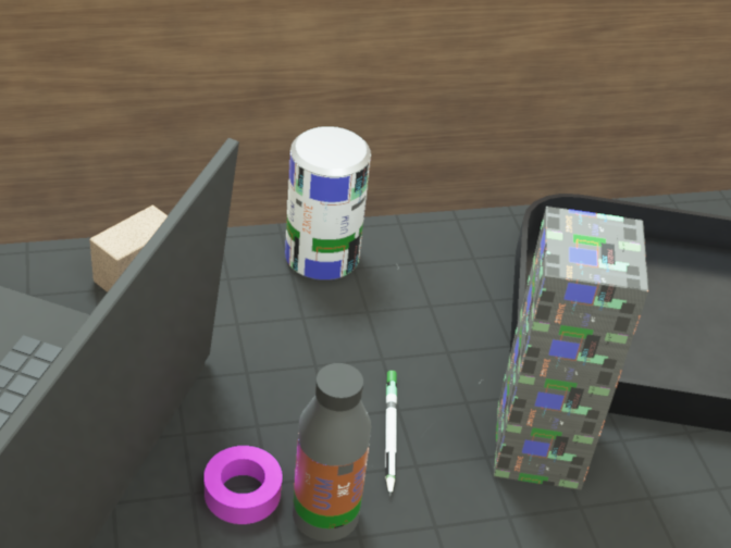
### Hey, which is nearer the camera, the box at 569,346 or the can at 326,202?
box

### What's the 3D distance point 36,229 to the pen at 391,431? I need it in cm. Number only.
72.6

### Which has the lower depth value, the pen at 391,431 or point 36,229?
pen at 391,431

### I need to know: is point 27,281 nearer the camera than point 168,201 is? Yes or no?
Yes.

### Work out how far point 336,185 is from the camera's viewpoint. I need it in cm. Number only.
94.9

